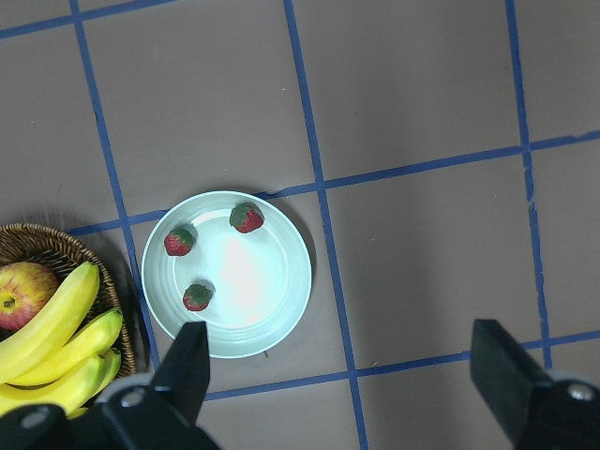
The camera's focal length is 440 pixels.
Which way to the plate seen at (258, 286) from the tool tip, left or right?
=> left
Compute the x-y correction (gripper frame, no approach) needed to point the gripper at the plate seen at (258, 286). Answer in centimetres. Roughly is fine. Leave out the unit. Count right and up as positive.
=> (-8, -11)
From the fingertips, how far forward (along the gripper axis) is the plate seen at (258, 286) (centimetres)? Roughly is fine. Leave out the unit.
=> 35
